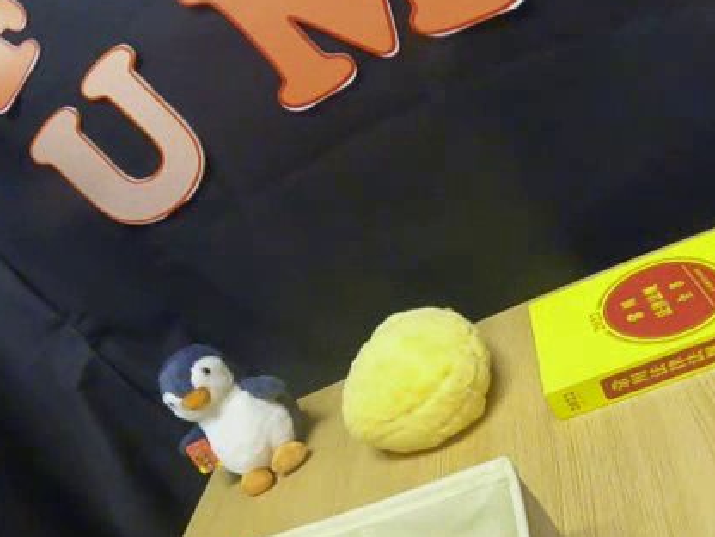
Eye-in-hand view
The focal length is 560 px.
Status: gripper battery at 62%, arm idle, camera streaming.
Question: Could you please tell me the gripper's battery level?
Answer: It is 62%.

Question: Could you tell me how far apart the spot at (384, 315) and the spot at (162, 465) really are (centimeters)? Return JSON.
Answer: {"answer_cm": 54.1}

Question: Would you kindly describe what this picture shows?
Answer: A plush penguin, a round yellow plush object, a thick yellow book and part of a pale bin-like object are on a light wooden surface, in front of a dark cloth backdrop with large orange and beige letters.

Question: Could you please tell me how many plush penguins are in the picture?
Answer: There is one plush penguin in the picture.

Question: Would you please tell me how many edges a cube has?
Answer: A cube has twelve edges.

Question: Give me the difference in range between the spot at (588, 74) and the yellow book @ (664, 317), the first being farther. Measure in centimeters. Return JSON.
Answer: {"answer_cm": 14.6}

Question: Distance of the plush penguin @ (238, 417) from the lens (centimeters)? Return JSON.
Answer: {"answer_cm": 64.2}

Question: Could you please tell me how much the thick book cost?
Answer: I'm sorry, but the photo can't tell me what the book cost.

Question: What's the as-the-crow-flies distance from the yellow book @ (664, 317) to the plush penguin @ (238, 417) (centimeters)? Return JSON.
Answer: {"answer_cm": 48.8}

